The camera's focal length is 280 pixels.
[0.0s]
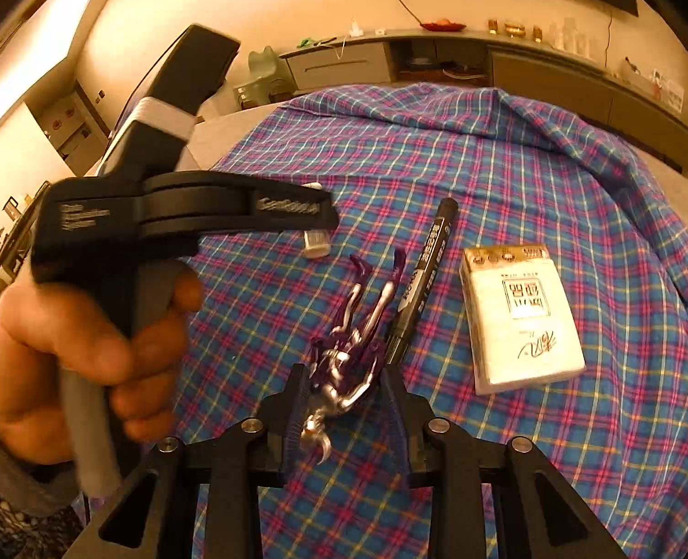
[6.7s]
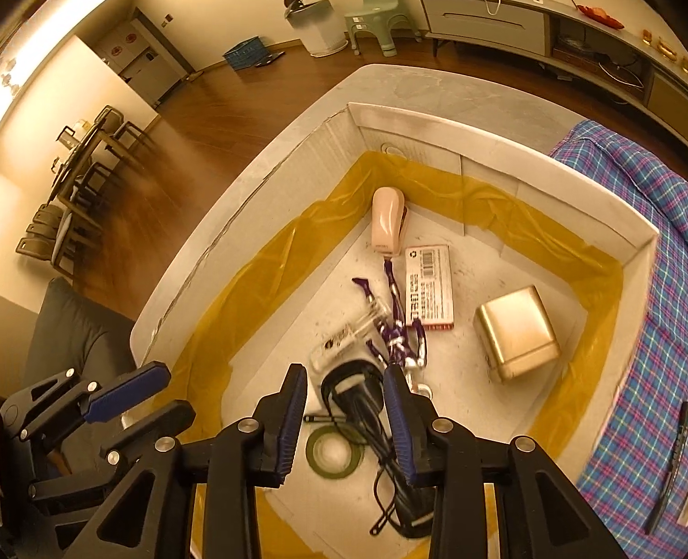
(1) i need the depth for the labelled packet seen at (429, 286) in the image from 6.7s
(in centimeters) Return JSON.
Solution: {"answer_cm": 21.4}
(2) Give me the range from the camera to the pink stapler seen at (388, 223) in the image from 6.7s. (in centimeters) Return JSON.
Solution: {"answer_cm": 23.1}
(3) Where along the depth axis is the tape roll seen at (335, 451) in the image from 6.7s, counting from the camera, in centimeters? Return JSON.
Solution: {"answer_cm": 20.0}
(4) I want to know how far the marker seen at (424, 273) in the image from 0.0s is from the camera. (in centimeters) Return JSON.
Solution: {"answer_cm": 15.3}
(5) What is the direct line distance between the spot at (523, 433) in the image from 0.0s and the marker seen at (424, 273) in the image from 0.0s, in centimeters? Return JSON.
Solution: {"answer_cm": 10.1}
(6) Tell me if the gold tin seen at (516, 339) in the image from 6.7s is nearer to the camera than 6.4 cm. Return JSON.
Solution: {"answer": false}
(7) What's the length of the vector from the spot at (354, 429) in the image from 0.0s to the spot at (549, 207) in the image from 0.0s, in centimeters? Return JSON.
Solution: {"answer_cm": 20.8}
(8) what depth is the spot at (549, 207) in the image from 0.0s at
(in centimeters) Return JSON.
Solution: {"answer_cm": 17.1}
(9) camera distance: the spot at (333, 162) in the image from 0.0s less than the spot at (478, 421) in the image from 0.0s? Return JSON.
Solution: {"answer": false}
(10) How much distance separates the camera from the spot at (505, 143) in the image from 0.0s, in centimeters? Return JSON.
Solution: {"answer_cm": 22.5}
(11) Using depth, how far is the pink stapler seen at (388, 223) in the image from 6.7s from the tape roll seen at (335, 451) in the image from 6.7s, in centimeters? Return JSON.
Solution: {"answer_cm": 19.6}
